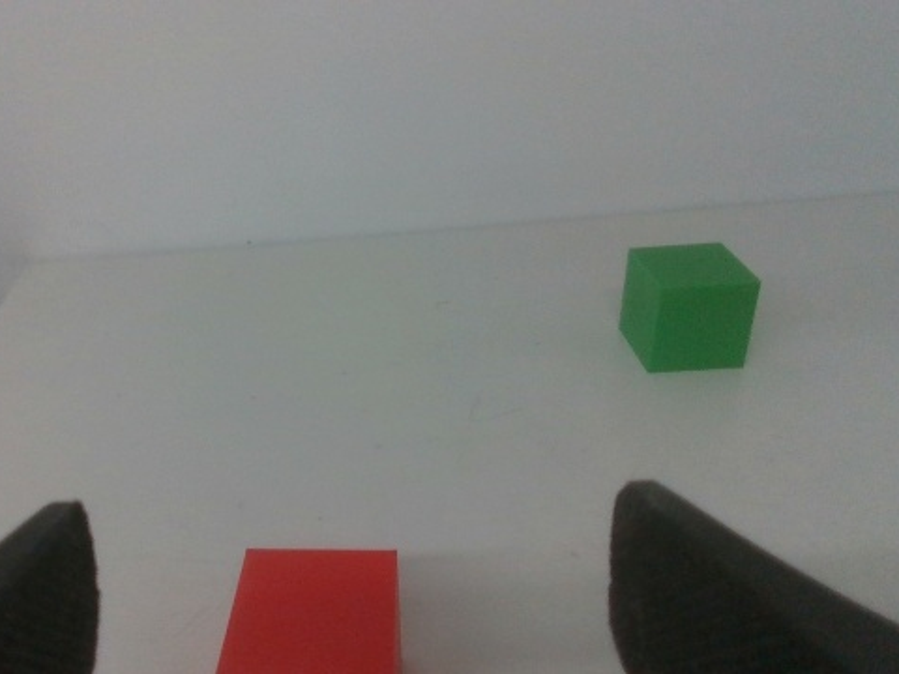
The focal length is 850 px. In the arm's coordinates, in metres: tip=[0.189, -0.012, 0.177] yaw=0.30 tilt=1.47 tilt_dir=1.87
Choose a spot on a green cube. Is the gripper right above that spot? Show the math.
Green cube: pixel (690, 302)
Going straight down, the gripper lands: below the image
Gap right in the image ≈ 0.172 m
Gap up in the image ≈ 0.298 m
Image right, in the arm's axes = (cos(yaw), sin(yaw)) = (cos(0.30), sin(0.30)) = (0.955, 0.296)
Image up, in the arm's axes = (-sin(yaw), cos(yaw)) = (-0.296, 0.955)
Move = gap right × image right + gap up × image up = 0.172 × (0.955, 0.296) + 0.298 × (-0.296, 0.955) = (0.076, 0.336) m
Target = tip + move = (0.189, -0.012) + (0.076, 0.336) = (0.265, 0.324) m
Length of the move = √(0.076² + 0.336²) = 0.344 m
Lined up (within 0.02 m)? 0.344 ≥ 0.02, so no
